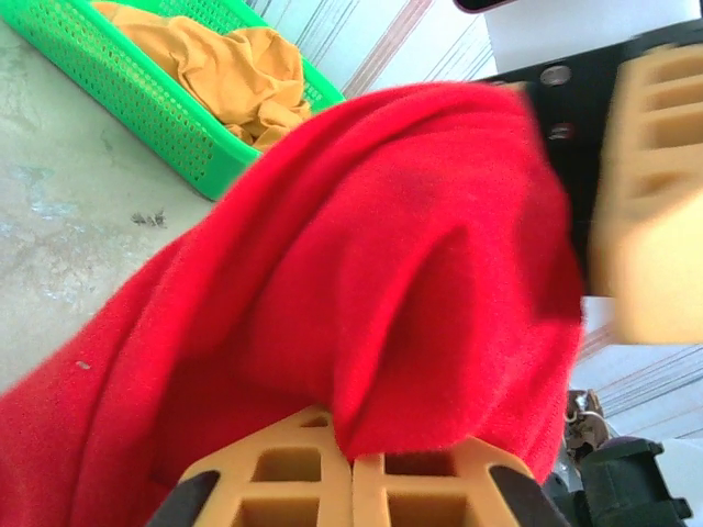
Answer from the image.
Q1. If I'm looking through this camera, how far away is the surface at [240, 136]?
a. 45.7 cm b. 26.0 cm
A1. a. 45.7 cm

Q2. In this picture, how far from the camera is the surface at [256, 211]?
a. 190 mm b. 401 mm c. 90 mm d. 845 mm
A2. c. 90 mm

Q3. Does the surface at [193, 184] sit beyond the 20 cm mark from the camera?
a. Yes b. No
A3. a. Yes

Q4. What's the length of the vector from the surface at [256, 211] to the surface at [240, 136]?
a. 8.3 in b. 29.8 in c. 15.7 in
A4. c. 15.7 in

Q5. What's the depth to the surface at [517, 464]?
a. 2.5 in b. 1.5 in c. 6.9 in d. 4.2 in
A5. a. 2.5 in

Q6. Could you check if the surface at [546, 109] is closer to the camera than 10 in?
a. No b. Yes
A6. b. Yes

